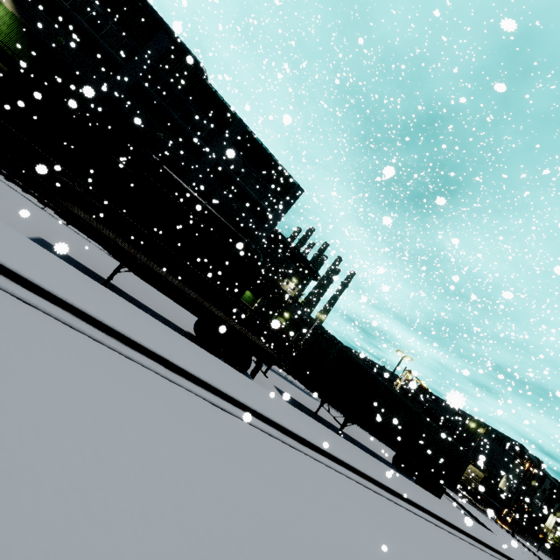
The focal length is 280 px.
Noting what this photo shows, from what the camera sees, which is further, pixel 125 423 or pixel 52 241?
pixel 52 241

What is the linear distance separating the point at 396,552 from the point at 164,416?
20.9ft

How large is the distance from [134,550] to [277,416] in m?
6.52

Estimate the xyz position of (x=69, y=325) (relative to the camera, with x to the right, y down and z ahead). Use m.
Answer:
(-4.00, 0.86, 5.32)

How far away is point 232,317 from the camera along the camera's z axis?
22469 millimetres

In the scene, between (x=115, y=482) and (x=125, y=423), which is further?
(x=125, y=423)

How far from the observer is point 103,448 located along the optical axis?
130 inches

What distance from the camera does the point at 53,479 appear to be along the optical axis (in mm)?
2598

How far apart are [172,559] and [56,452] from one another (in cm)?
156

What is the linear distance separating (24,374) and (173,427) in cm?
227

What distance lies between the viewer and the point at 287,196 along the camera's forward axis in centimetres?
2816

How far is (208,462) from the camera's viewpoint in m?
4.50

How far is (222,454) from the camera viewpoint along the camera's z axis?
16.5 ft

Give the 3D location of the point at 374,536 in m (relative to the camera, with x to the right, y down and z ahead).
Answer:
(2.15, 5.86, 6.39)

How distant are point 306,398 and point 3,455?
19.0 m

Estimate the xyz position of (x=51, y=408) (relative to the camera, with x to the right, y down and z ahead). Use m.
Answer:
(-2.71, 1.52, 3.31)

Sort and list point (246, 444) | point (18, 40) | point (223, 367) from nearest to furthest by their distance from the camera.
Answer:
point (246, 444)
point (223, 367)
point (18, 40)

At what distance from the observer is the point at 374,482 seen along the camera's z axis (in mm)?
10234

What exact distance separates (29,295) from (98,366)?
1959 millimetres

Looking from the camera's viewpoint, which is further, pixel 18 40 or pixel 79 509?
pixel 18 40

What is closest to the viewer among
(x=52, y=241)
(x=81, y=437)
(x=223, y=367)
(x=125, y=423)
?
(x=81, y=437)

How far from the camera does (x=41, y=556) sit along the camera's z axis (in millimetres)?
2035

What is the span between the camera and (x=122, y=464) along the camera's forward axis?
3.29 meters
